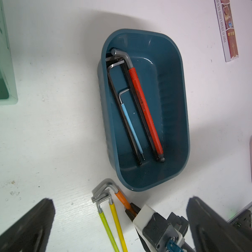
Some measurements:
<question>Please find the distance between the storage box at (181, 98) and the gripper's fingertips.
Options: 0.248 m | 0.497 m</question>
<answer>0.248 m</answer>
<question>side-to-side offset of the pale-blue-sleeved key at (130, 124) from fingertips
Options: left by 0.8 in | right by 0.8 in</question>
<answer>right by 0.8 in</answer>
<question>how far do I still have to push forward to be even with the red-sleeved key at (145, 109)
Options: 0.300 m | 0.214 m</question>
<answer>0.214 m</answer>
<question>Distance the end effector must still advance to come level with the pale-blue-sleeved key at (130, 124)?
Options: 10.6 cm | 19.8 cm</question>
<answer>19.8 cm</answer>
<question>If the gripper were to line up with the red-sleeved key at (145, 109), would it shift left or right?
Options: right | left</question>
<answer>right</answer>
